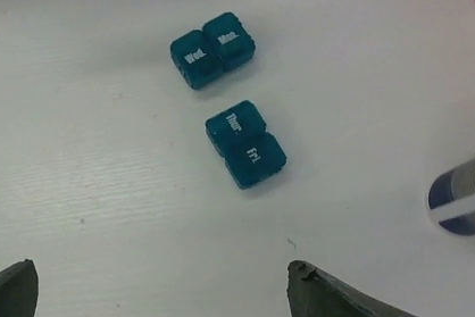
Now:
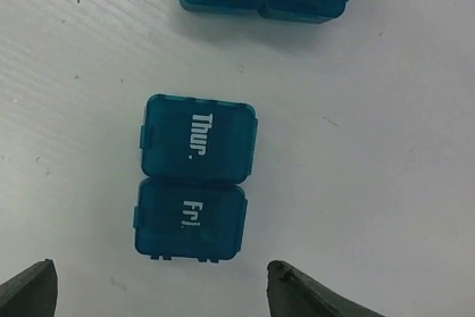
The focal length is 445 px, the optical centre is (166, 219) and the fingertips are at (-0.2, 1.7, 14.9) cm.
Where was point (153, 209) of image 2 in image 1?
[236, 163]
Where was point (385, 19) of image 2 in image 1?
[280, 39]
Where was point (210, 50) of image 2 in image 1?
[218, 98]
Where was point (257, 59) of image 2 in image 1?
[239, 88]
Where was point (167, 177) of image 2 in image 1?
[233, 146]
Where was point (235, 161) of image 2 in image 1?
[256, 123]
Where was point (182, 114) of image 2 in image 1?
[221, 120]
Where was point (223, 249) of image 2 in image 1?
[278, 161]
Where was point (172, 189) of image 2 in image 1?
[238, 149]
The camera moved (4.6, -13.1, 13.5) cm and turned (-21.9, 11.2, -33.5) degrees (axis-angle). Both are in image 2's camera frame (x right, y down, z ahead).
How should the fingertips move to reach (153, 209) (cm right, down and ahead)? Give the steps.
Match in image 1: (236, 163)
Lens distortion: small
Without the rotation = (236, 163) rotated by (21.9, -11.2, 33.5) degrees = (228, 15)
Parallax in y = 15 - 209 = -194 px
Pixels from centre = 15 - 219 = -204 px
Depth = (focal length * move down - pixels from centre * move ahead) / parallax = (445 * (-13.1) - (-204) * 13.5) / (-194) = (-5829.5 - (-2754)) / (-194) = -3075.5 / (-194) = 15.9 cm
Right of the camera = (x - centre x) * depth / focal length = (153 - 166) * 15.9 / 445 = -0.5 cm
Down from the camera = (y - centre y) * depth / focal length = (209 - 219) * 15.9 / 445 = -0.4 cm
From the fingertips = (right, down, depth) - fingertips = (-0.5, -0.4, 15.9) - (-0.2, 1.7, 14.9) = (-0.3, -2.1, 1.0) cm
Between the fingers? no
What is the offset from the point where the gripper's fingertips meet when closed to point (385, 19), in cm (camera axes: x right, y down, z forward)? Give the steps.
Match in image 1: (280, 39)
Lens distortion: small
Without the rotation = (280, 39) rotated by (21.9, -11.2, 33.5) degrees = (355, -82)
Parallax in y = -82 - 19 = -101 px
Pixels from centre = -82 - 219 = -301 px
Depth = (focal length * move down - pixels from centre * move ahead) / parallax = (445 * (-13.1) - (-301) * 13.5) / (-101) = (-5829.5 - (-4063.5)) / (-101) = -1766 / (-101) = 17.5 cm
Right of the camera ≈ 8.7 cm
Down from the camera ≈ -8.0 cm
From the fingertips = (right, down, depth) - fingertips = (8.7, -8.0, 17.5) - (-0.2, 1.7, 14.9) = (8.9, -9.7, 2.6) cm
Between the fingers? no
